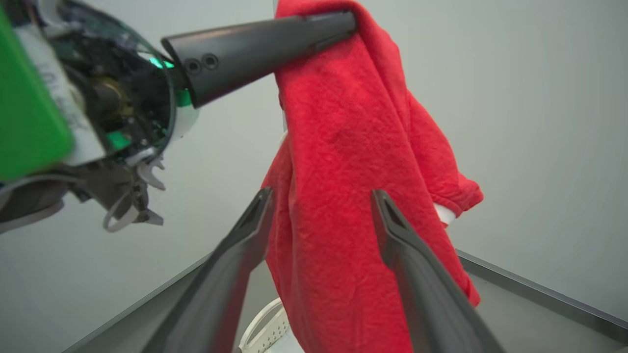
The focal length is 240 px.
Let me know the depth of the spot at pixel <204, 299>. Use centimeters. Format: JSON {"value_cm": 6.1}
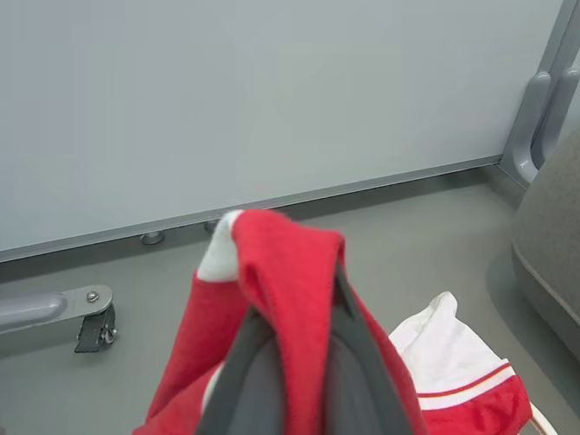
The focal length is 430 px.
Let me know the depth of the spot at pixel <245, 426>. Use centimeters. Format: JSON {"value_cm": 6.0}
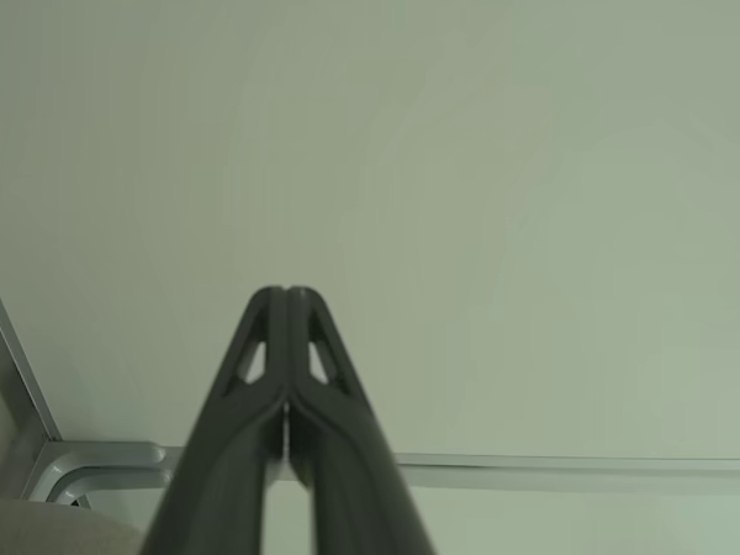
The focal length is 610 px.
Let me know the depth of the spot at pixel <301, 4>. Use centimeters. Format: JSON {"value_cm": 51.0}
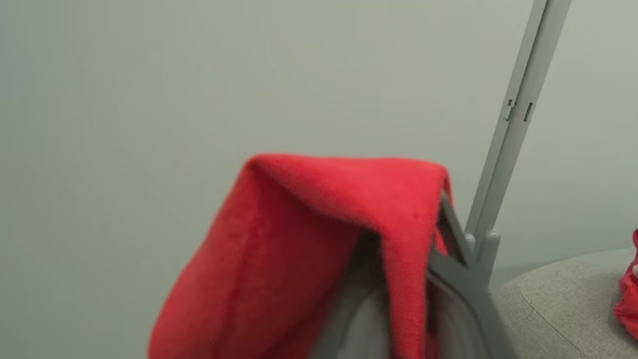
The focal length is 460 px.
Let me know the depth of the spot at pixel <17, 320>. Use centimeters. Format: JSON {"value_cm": 57.0}
